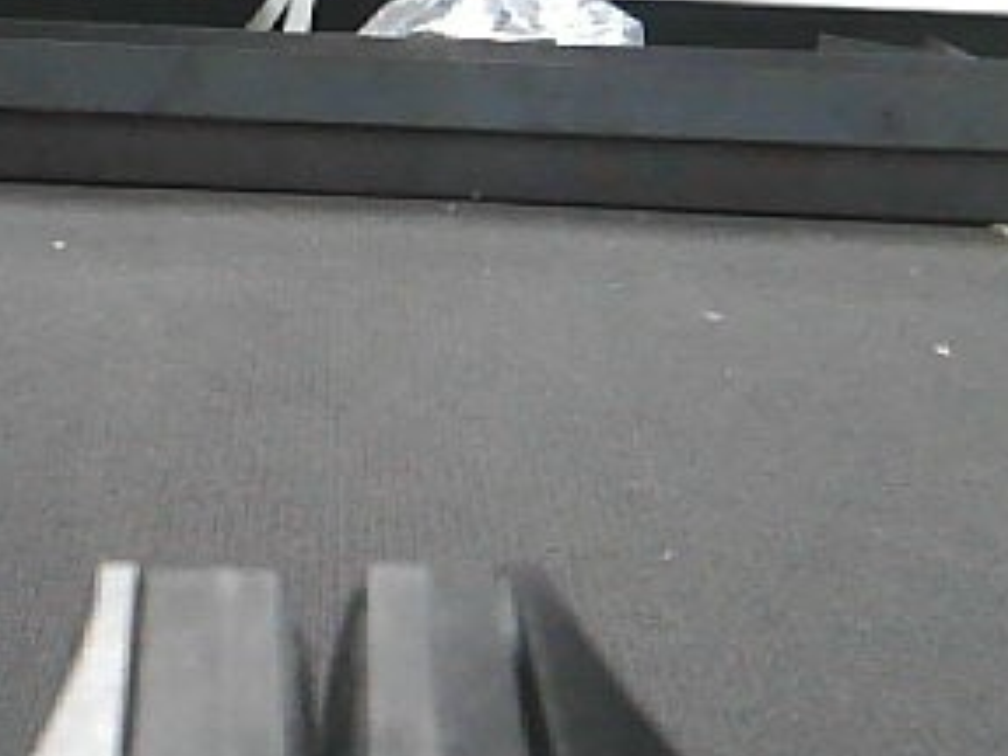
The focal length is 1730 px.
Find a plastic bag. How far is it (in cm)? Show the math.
Pixel: (467, 8)
Edge pixels: (391, 0), (618, 9)
Apparent span = √((618 − 391)² + (9 − 0)²) = 227 px
Real span ≈ 20.8 cm
Depth = focal length × real span ÷ apparent span = 1730 × 20.8 ÷ 227 = 158.5 cm
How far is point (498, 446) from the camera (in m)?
0.602
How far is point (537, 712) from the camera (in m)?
0.097
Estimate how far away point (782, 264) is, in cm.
82.6
